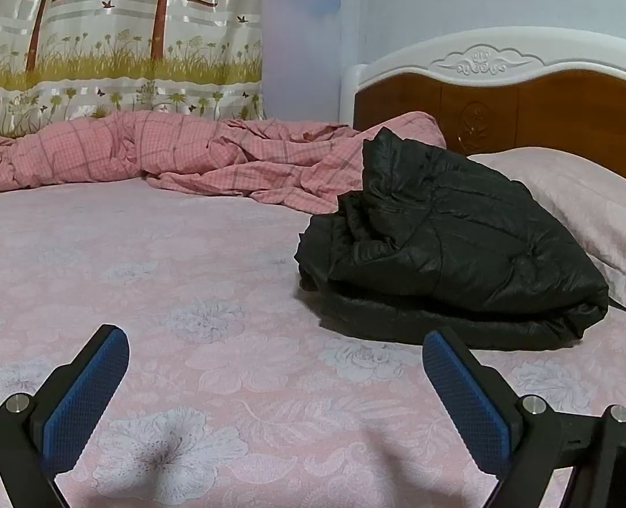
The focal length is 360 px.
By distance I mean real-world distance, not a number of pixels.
Distance from the point at (470, 303) to the point at (113, 350)? Answer: Approx. 26.2 centimeters
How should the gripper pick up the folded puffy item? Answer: Pinch a thick fold firmly and lift slowly so that it doesn't slip or come unfolded.
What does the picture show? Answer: Two gripper fingers with blue pads reach over a bed with a pink floral cover, a folded black puffy item, a rumpled pink checked blanket and a pillow.
From the point at (480, 323), how far is the black puffy jacket at (450, 252)? Answer: Approx. 7.1 centimeters
At what distance from the camera does the black puffy jacket at (450, 252) appear? Answer: Approx. 27.4 centimeters
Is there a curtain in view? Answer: Yes, a patterned curtain hangs behind the bed.
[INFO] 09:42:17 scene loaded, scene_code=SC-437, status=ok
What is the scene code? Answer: SC-437
